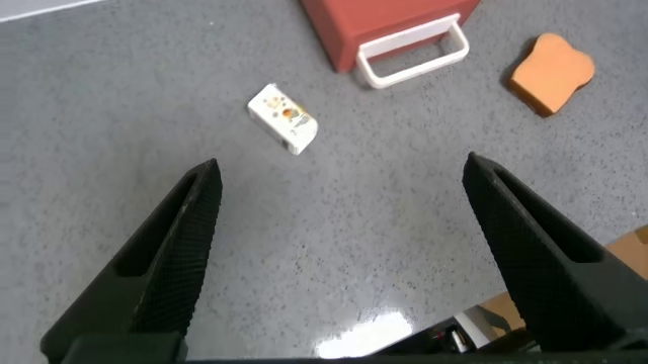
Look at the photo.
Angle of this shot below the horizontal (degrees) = 74
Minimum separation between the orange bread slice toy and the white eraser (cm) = 28.6
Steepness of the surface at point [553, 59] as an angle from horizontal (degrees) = 1
